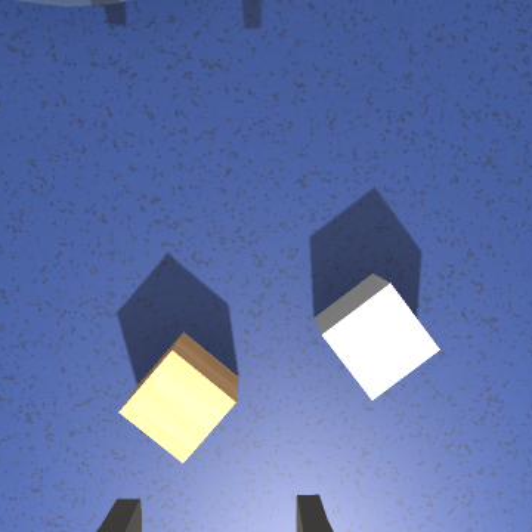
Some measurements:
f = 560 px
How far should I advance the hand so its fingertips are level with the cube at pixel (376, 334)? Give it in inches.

4.0 inches

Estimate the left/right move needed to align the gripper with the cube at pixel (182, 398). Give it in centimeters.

left by 2.3 centimeters

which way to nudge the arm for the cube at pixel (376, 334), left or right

right

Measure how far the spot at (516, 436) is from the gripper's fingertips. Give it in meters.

0.212 meters

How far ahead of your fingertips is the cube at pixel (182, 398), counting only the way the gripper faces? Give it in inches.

4.0 inches

